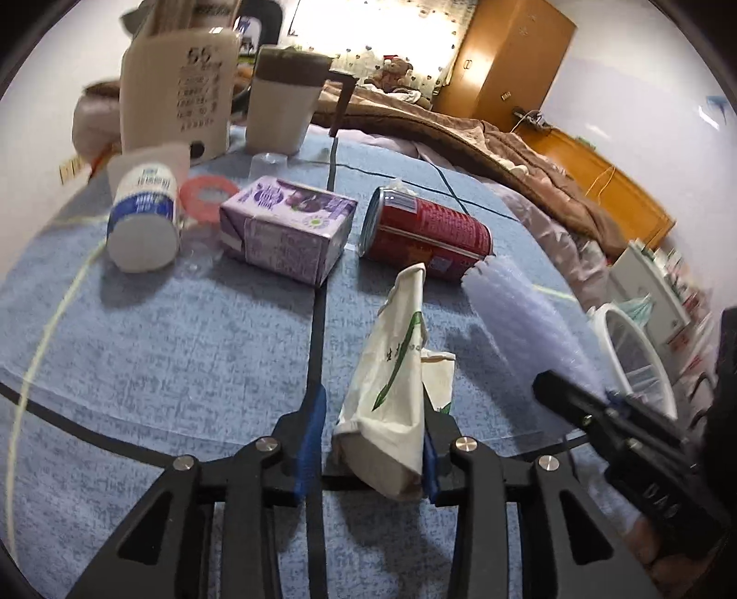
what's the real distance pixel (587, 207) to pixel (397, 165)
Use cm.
Approximately 110.5 cm.
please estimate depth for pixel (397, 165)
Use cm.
Roughly 34.3 cm from the viewpoint.
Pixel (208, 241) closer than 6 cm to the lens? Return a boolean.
False
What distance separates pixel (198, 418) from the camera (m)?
Estimated at 0.100 m.
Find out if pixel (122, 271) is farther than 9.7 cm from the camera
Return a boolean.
True
